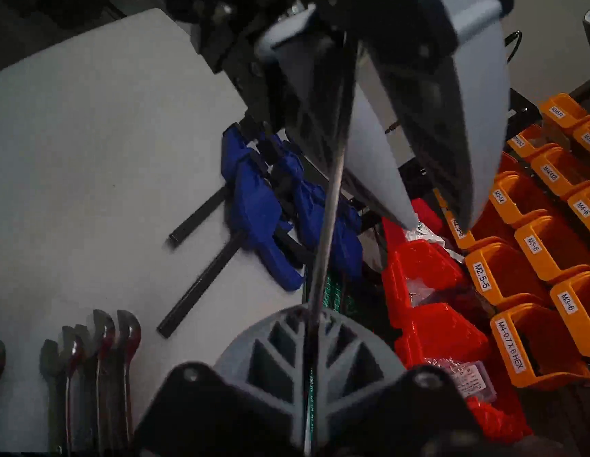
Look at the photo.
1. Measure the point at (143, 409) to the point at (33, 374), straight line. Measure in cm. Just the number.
7.6
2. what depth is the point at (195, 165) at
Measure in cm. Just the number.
40.6
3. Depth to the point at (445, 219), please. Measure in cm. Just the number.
52.9
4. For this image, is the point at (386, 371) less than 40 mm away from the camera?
No
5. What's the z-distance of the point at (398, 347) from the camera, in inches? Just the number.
13.4
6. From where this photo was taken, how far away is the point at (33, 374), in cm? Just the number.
18.1
